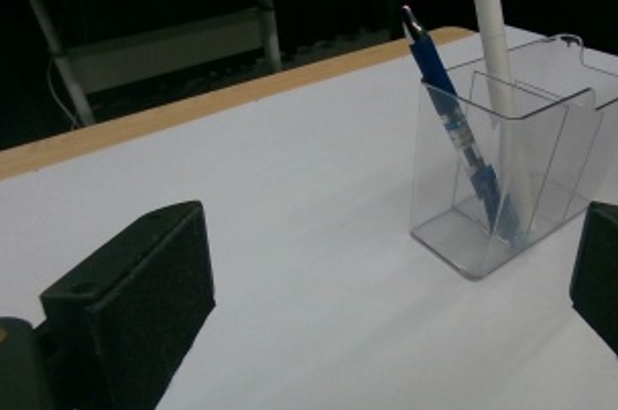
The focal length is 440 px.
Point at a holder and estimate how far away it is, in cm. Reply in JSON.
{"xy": [558, 137], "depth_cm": 22.1}
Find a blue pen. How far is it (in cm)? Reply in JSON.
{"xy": [436, 76], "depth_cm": 22.0}
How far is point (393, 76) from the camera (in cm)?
49.7
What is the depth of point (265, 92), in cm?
51.6
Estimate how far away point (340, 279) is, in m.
0.26
